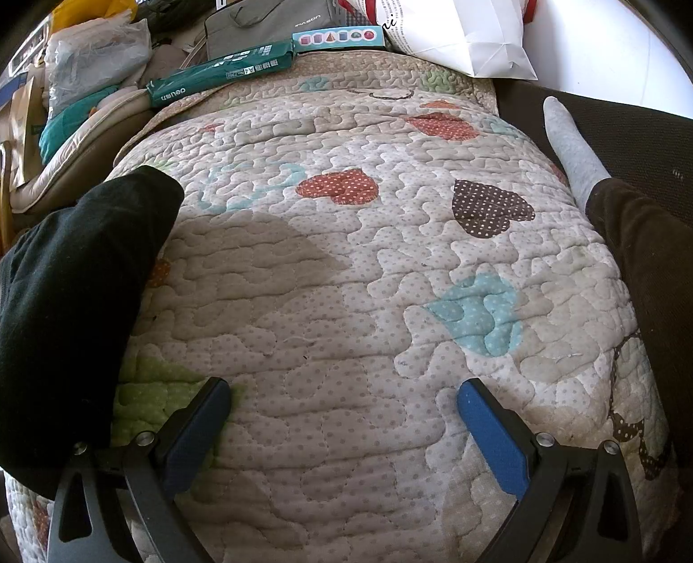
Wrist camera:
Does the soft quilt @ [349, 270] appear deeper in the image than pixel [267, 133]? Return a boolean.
false

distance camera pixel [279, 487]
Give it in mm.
about 78mm

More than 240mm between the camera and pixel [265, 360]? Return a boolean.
false

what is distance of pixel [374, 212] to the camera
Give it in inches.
about 7in

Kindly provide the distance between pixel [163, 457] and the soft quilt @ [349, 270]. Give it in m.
about 0.13m

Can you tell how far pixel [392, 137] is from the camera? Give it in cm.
about 27cm

